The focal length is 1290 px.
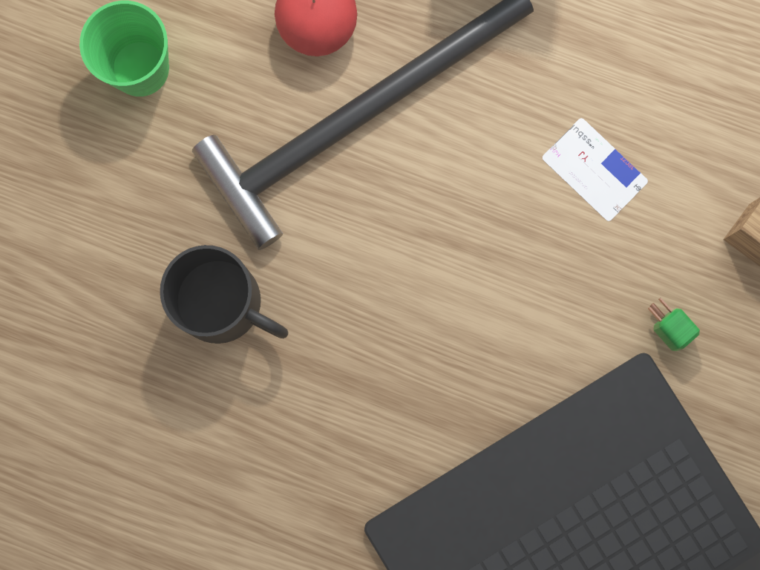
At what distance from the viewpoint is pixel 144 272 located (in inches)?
46.35

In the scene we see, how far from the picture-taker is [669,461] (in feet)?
3.752

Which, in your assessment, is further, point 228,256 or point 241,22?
point 241,22

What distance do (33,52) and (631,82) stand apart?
559 mm

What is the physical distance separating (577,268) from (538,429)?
152 millimetres

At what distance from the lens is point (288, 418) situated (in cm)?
116.1

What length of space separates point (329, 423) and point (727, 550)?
36.9cm

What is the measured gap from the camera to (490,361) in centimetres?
116.7

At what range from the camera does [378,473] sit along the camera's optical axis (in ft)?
3.789

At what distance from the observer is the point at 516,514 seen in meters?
1.138

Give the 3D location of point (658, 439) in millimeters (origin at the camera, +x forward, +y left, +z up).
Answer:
(1146, -248, -138)

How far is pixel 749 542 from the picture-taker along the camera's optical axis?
44.69 inches

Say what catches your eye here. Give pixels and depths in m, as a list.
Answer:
- cup (126,47): 1.198 m
- hammer (342,122): 1.168 m

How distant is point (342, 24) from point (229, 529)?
0.461 m

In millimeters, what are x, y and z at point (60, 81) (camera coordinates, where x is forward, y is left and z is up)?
(1199, 297, 190)

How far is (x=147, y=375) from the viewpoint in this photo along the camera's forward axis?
1.166 m
